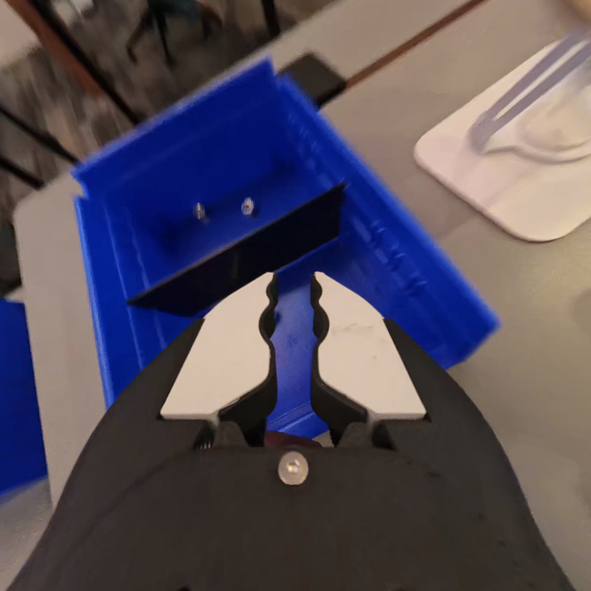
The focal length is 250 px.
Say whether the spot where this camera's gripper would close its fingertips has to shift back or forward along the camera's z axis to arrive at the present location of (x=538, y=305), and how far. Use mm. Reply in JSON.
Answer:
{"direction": "forward", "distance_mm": 66}

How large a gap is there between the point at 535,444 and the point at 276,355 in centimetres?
21.1

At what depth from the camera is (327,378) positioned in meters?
0.07

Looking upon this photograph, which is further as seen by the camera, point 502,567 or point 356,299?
point 356,299

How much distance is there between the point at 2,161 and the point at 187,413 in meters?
1.76

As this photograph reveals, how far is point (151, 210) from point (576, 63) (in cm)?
37.3

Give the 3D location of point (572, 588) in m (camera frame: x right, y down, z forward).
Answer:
(0.044, 0.047, 0.039)

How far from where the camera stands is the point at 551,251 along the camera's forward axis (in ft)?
0.72

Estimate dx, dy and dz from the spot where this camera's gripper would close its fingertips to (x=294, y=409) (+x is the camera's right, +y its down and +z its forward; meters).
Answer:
(-0.001, 0.112, 0.079)

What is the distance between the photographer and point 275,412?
0.22 m

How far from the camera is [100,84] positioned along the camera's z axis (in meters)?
1.32

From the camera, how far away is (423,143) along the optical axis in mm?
276

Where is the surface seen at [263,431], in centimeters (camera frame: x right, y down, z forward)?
(-2.6, 11.1, 20.3)

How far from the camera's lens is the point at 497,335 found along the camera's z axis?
0.21 meters

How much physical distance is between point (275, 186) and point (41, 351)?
0.34 meters

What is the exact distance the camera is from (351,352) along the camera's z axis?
0.260 ft

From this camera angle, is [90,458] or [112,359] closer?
[90,458]

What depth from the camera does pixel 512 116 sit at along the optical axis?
0.687 ft

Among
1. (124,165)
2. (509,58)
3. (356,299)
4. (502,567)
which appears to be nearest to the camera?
(502,567)

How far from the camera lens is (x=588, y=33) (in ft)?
0.50

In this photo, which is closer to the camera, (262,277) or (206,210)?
(262,277)

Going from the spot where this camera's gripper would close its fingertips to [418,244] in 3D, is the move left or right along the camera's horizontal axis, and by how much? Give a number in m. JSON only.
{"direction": "right", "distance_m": 0.073}

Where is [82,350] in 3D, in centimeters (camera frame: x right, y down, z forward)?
(-24.7, 6.4, 28.7)

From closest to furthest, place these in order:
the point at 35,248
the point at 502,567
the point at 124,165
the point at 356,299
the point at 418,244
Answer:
the point at 502,567, the point at 356,299, the point at 418,244, the point at 124,165, the point at 35,248

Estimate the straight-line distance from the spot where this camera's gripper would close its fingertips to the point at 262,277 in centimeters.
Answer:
2.8

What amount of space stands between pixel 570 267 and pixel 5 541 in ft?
2.47

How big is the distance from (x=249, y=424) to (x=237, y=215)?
0.27m
